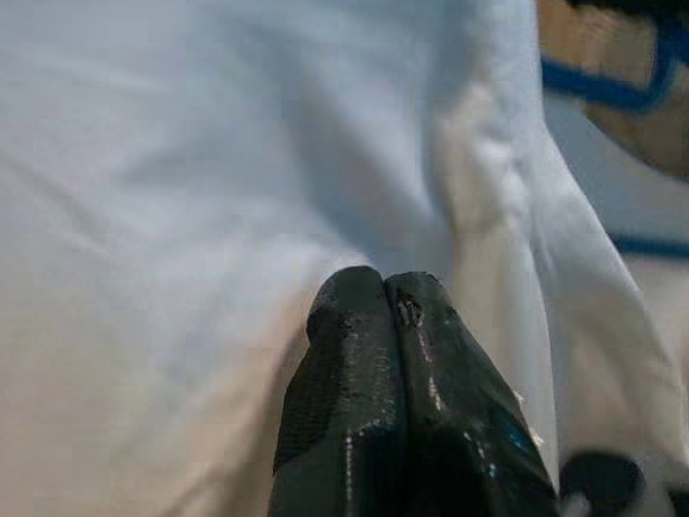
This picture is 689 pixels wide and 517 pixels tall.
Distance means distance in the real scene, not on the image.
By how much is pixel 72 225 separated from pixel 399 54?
74mm

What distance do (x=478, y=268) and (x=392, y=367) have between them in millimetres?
63

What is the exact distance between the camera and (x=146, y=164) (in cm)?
8.7

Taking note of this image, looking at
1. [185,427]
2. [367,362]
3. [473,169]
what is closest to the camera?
[367,362]

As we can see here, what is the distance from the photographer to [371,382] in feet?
0.204

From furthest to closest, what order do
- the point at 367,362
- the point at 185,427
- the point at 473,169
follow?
the point at 473,169 → the point at 185,427 → the point at 367,362

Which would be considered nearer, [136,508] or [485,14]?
[136,508]

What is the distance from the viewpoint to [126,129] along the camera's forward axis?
8.5cm

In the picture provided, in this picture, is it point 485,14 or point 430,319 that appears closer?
point 430,319

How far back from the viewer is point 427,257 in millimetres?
120

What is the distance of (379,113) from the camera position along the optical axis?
107 mm

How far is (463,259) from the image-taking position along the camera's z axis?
12.2 centimetres

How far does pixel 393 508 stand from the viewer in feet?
0.199

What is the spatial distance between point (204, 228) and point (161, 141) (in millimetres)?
18

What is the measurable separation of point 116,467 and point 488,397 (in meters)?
0.061

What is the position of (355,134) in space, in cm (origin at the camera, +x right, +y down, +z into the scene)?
(0.2, -2.7, 10.7)

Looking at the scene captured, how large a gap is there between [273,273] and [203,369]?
0.023 m

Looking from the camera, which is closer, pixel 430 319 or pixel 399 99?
pixel 430 319

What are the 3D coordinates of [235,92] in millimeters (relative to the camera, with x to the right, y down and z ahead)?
(-22, -33, 96)

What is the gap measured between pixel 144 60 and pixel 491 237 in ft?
0.278

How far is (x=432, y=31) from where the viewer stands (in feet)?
0.343

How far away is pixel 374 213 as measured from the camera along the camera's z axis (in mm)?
113

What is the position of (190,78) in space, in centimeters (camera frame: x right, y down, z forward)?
(-2.9, -3.4, 9.0)
